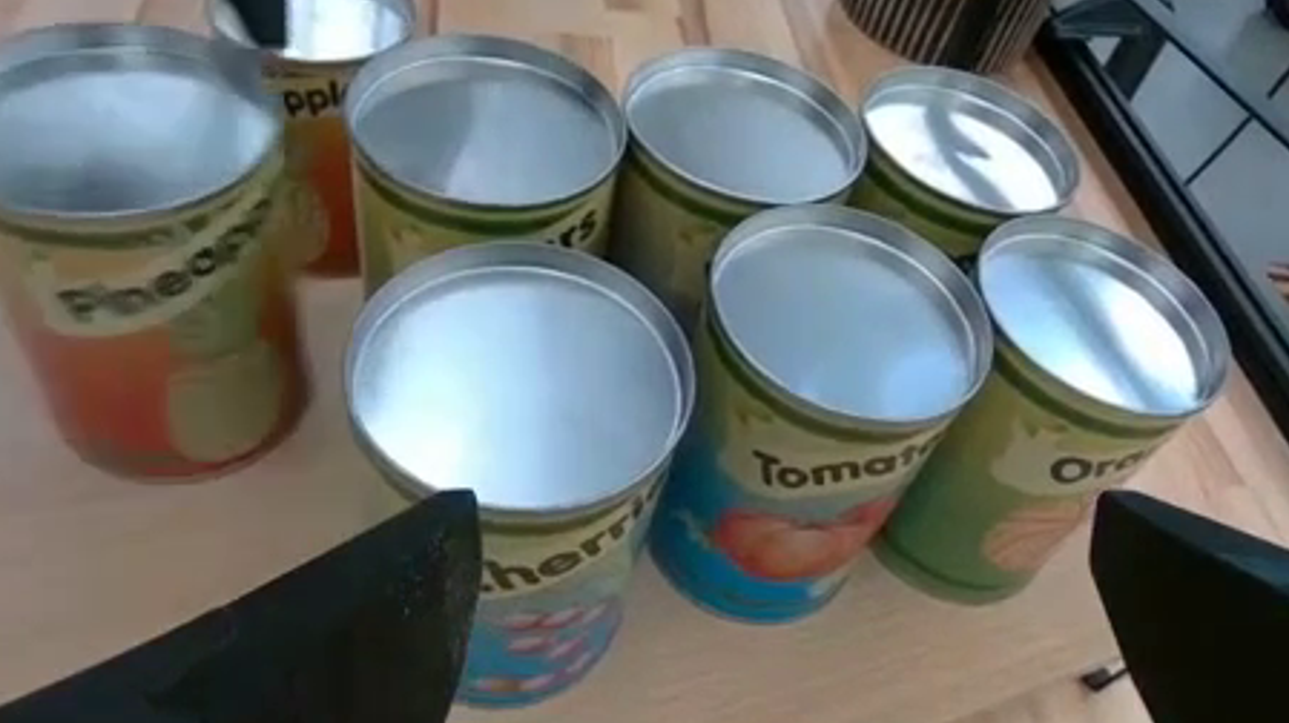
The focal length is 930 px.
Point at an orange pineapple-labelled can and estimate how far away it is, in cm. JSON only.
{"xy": [113, 245], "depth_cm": 19.6}
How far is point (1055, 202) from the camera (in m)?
0.265
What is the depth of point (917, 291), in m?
0.230
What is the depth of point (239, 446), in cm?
26.1
